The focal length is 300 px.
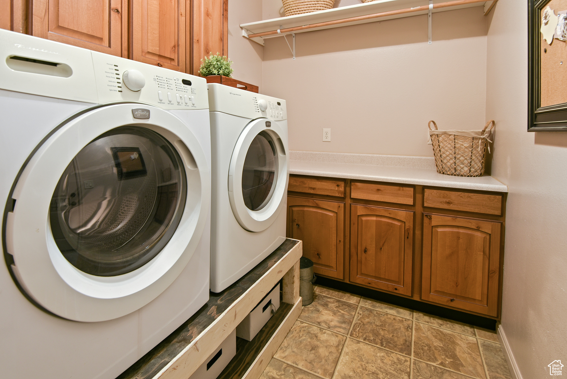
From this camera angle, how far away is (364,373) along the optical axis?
1384 millimetres

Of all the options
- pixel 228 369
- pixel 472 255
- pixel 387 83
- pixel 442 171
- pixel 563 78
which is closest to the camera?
pixel 563 78

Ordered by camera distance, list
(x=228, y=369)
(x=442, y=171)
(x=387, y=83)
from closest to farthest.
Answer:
(x=228, y=369)
(x=442, y=171)
(x=387, y=83)

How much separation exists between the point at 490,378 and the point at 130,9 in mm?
2232

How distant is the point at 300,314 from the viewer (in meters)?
1.83

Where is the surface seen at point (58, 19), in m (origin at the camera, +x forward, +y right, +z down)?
(1.02, -0.76, -0.57)

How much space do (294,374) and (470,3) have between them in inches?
92.6

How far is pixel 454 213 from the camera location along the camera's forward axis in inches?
65.6

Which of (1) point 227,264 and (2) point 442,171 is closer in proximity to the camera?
(1) point 227,264

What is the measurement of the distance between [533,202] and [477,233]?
46 centimetres

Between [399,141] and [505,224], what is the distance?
95 cm

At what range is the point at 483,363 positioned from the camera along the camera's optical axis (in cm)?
143

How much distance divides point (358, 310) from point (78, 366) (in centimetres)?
154

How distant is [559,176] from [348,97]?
1659mm

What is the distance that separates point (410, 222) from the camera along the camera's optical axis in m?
1.78

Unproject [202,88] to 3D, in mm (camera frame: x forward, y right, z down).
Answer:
(1014, -271, -340)

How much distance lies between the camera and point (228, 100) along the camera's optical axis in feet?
3.81

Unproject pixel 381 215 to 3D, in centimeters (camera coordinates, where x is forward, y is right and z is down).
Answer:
(185, 60, 16)

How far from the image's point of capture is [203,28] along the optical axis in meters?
1.71

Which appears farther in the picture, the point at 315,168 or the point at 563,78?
the point at 315,168

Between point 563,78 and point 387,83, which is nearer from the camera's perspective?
point 563,78

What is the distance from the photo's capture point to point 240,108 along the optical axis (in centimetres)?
123

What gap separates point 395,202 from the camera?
1.80 meters
